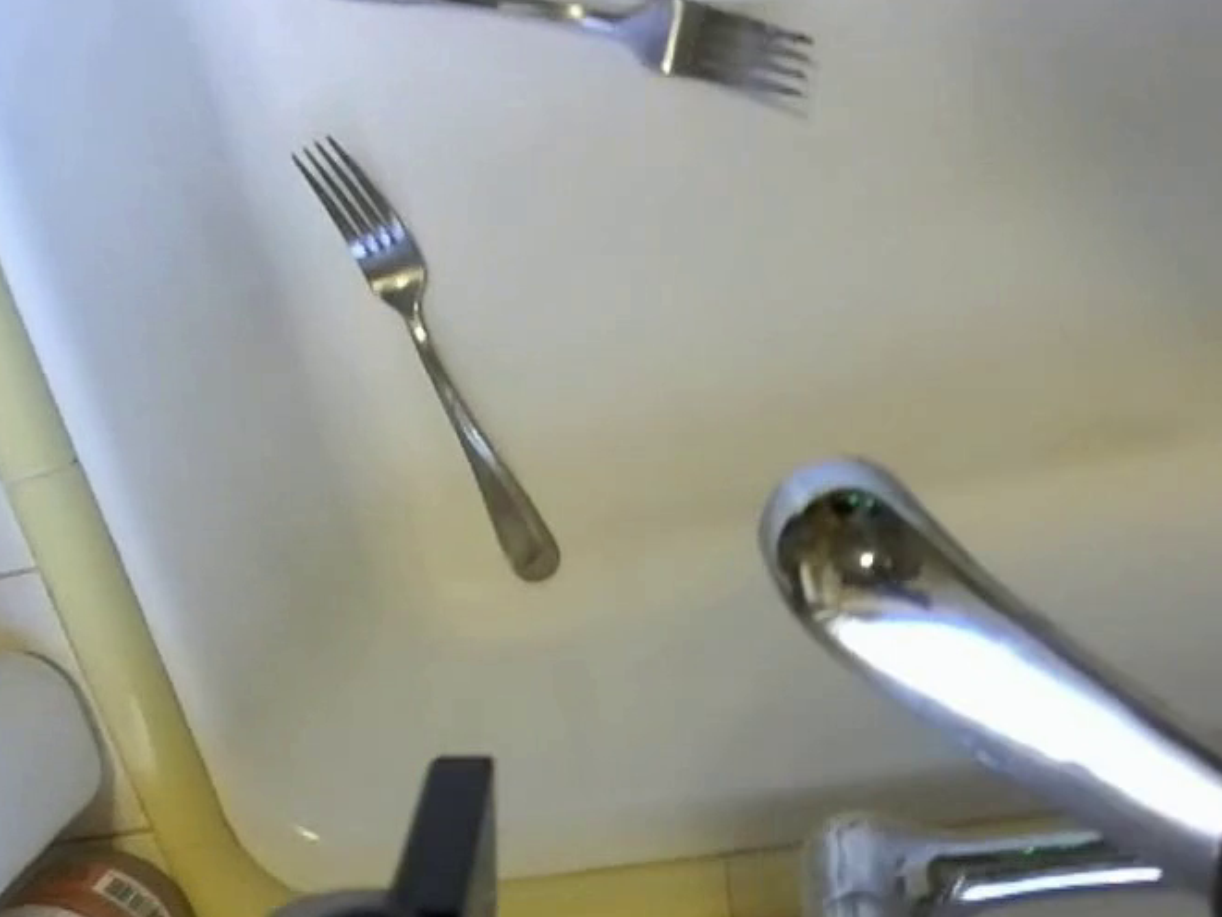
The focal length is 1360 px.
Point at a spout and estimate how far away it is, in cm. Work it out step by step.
Pixel: (1010, 675)
Opposite edges: (952, 731), (1045, 621)
Size in pixels = √((1045 - 952)² + (731 - 621)²) = 144 px
Physical size ≈ 2.4 cm
Depth = focal length · physical size / size in pixels = 1360 · 2.4 / 144 = 22.7 cm
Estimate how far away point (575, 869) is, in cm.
51.5
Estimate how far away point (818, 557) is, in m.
0.220
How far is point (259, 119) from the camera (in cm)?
57.2
